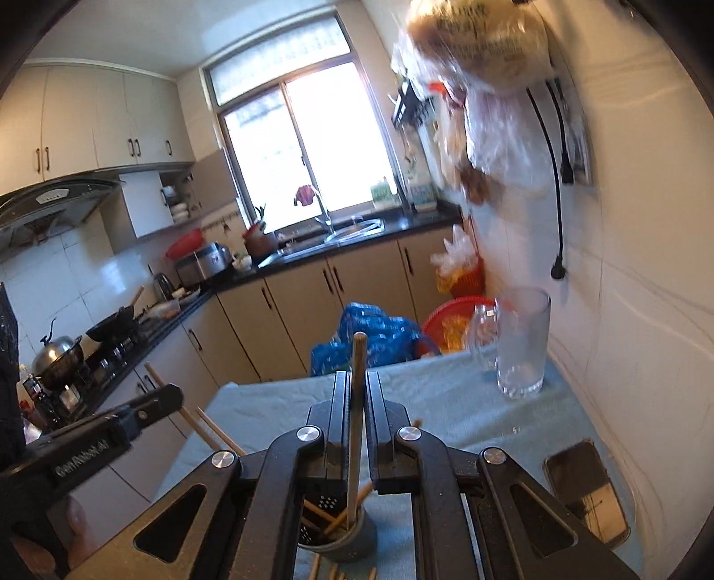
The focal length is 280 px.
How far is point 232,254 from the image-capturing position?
1.941m

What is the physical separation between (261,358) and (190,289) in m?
0.644

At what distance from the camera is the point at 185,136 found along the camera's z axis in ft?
4.977

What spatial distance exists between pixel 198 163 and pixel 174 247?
26.97 inches

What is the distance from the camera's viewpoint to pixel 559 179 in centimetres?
36.1

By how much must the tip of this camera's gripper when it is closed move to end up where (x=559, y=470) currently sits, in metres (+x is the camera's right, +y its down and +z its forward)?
(0.248, 0.158, 0.084)

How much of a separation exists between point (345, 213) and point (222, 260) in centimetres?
89.2

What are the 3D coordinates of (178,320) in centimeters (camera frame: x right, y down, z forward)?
(-86.8, 6.0, 117.9)

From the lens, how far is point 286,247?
181.1cm

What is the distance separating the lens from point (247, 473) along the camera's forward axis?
0.063 m

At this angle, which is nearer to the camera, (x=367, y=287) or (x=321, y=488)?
(x=321, y=488)

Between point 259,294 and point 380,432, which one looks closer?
point 380,432

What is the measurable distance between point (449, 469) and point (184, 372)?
1.393 metres

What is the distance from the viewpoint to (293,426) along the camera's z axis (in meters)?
0.440

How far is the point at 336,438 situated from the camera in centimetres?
7.8

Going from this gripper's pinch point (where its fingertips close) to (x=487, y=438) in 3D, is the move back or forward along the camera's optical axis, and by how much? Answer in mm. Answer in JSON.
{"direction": "forward", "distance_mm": 180}

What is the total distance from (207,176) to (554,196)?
2.138m

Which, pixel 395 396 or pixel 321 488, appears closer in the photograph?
pixel 321 488

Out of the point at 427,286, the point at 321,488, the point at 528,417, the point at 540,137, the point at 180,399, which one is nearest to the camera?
the point at 321,488

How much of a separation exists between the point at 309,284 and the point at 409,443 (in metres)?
1.395

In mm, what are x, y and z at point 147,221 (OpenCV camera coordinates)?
(-1242, -528, 1259)

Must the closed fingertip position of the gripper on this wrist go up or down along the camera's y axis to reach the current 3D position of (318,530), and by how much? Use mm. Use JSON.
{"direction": "down", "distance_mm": 181}

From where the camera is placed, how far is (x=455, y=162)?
0.692 metres

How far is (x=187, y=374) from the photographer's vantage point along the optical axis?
1.152 meters

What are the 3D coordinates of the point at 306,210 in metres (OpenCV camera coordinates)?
(-0.331, -0.709, 1.895)

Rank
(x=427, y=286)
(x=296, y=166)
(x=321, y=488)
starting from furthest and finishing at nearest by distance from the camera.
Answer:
1. (x=296, y=166)
2. (x=427, y=286)
3. (x=321, y=488)

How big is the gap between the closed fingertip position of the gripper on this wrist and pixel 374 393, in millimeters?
28
